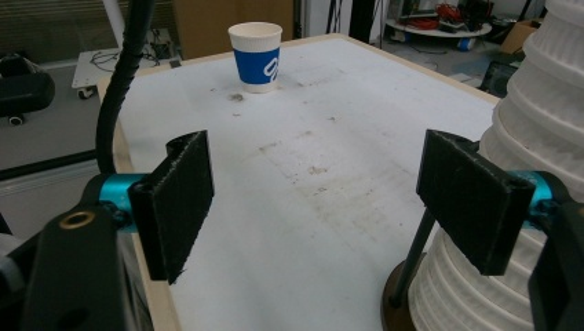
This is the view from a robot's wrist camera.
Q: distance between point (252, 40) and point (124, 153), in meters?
Around 0.23 m.
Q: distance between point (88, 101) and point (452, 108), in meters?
Around 2.22 m.
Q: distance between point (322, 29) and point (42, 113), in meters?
Around 1.91 m.
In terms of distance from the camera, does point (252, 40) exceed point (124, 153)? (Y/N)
Y
